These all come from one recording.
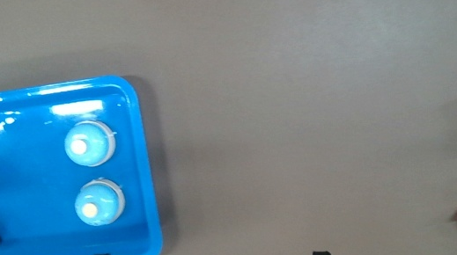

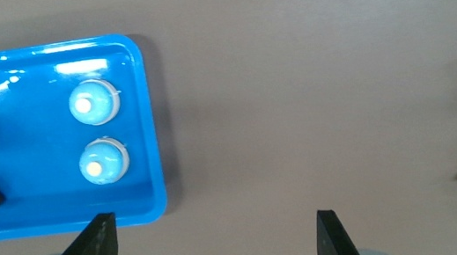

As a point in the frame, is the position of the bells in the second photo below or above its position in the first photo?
Above
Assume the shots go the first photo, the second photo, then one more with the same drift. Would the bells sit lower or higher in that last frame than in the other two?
Higher
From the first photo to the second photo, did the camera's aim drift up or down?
Down
